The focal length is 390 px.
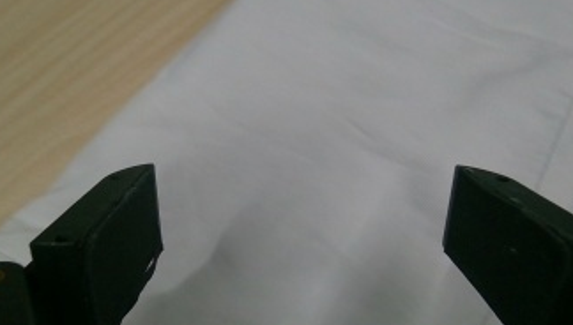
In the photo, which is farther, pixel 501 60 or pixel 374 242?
pixel 501 60

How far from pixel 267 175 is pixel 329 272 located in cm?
4.2

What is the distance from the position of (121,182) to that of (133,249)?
14 millimetres

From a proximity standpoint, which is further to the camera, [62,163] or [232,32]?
[232,32]

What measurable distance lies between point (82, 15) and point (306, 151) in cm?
12.7

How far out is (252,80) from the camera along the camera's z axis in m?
0.166

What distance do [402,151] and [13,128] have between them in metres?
0.155

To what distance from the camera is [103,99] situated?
157 mm

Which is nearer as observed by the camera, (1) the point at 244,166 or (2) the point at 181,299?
(2) the point at 181,299

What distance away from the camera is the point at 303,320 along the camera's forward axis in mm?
122

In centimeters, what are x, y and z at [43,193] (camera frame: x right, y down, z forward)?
(-8.8, 1.1, 13.5)

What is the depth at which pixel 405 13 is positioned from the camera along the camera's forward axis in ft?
0.649

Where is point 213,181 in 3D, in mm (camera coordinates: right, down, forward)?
(-28, 7, 143)

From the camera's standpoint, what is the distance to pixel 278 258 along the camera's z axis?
0.430 feet

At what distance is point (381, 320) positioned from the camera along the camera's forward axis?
124mm

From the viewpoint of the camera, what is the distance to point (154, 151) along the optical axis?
147mm

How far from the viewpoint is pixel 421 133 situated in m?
0.161

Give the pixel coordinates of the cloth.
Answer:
(354, 133)
